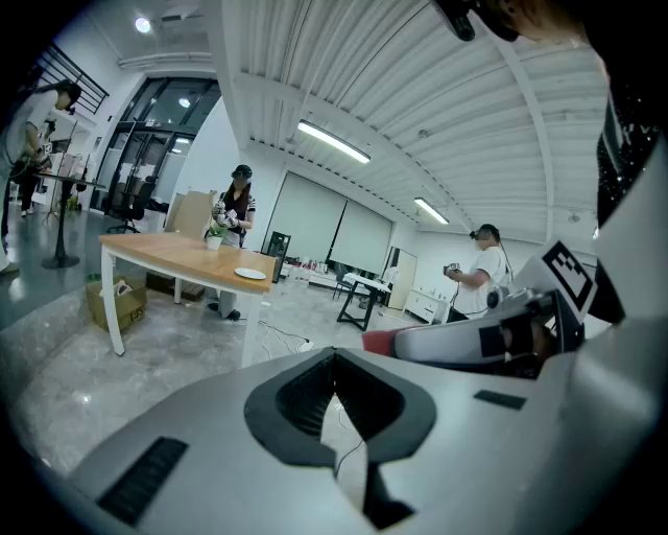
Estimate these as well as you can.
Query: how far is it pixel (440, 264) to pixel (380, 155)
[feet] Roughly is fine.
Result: 11 ft
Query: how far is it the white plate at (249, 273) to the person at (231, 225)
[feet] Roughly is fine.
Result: 3 ft
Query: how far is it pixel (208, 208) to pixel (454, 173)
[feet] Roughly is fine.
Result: 17 ft
